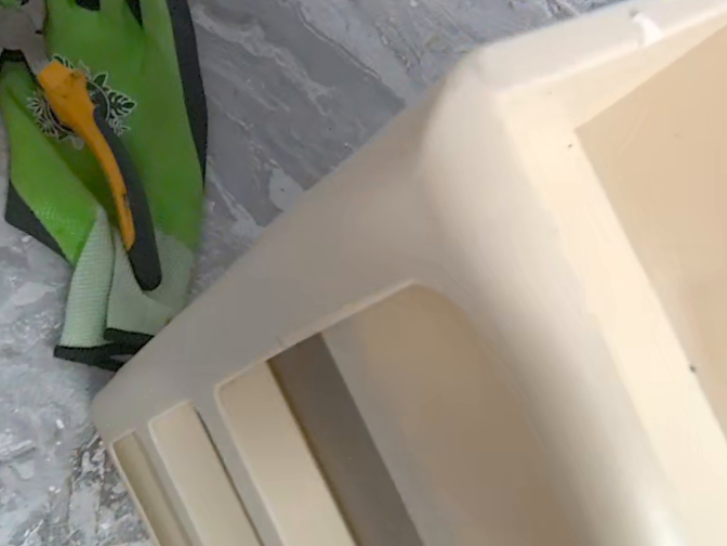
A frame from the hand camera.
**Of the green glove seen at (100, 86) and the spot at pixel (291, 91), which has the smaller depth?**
green glove seen at (100, 86)

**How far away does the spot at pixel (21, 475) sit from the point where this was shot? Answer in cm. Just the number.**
30.8

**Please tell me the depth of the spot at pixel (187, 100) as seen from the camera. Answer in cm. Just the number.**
37.7

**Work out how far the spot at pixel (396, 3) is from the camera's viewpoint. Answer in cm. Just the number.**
48.4

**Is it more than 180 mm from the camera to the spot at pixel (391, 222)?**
nope

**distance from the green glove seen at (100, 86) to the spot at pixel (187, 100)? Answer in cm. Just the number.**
4.1

